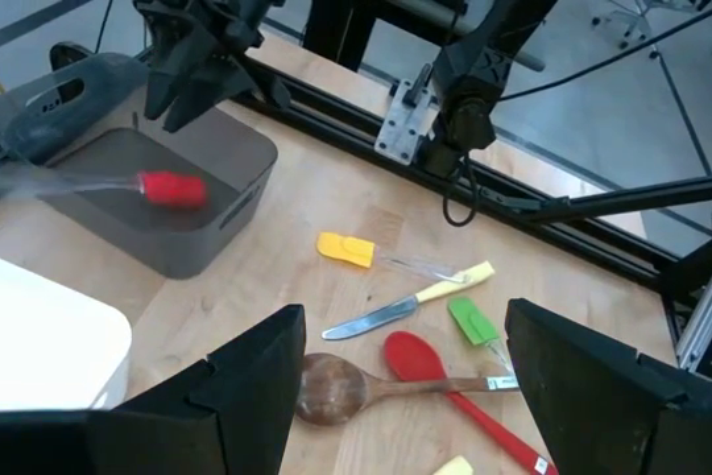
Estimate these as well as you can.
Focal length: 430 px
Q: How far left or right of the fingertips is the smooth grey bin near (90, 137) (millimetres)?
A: left: 285 mm
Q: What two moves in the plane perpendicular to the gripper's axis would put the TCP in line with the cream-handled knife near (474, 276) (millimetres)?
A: right: 113 mm / down: 142 mm
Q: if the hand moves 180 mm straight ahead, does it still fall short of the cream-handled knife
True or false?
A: true
